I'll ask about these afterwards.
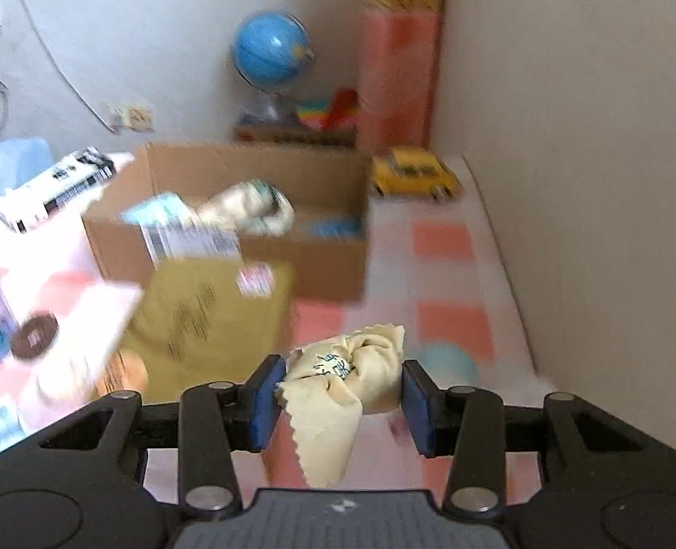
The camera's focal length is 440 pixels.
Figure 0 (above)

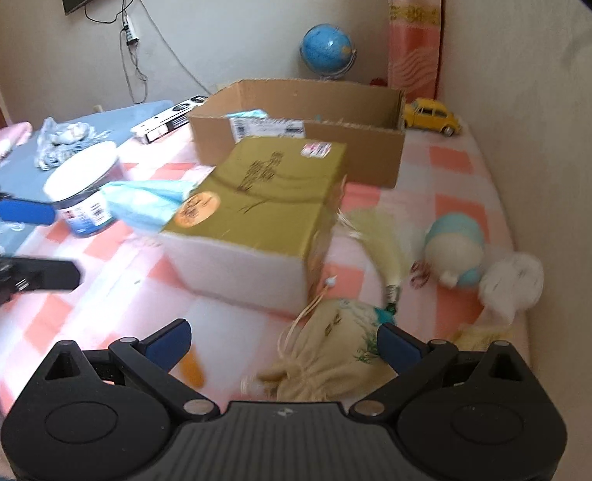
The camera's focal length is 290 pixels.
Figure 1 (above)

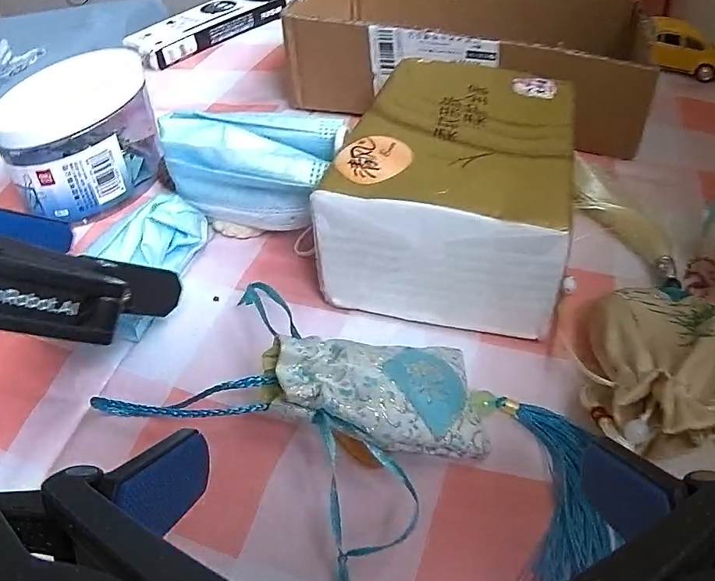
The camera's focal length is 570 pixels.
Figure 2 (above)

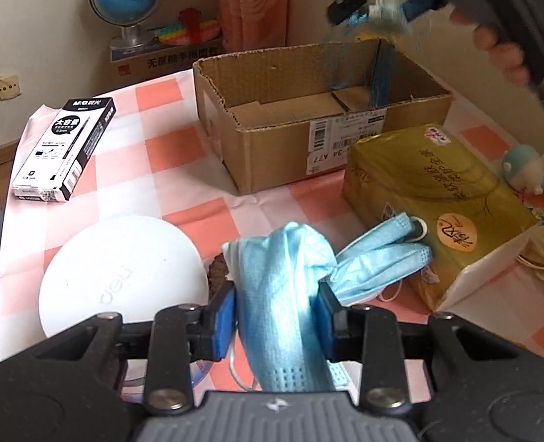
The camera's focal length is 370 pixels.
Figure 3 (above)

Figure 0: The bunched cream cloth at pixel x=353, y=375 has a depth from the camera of 5.2 inches.
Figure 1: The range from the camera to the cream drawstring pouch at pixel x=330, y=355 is 5.4 inches.
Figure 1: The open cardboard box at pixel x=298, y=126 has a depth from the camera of 10.0 inches.
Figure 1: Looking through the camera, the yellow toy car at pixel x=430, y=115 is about 14.1 inches away.
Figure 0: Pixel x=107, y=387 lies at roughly 8.1 inches from the camera.
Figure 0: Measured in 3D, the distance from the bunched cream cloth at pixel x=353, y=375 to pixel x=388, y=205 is 13.7 inches.
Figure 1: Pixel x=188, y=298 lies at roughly 7.9 inches from the camera.
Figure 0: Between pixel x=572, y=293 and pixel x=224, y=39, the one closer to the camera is pixel x=572, y=293.
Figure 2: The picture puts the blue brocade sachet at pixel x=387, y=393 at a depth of 7.0 inches.
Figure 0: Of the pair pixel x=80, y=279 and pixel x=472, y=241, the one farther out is pixel x=472, y=241.
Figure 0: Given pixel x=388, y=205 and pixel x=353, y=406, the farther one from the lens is pixel x=388, y=205.
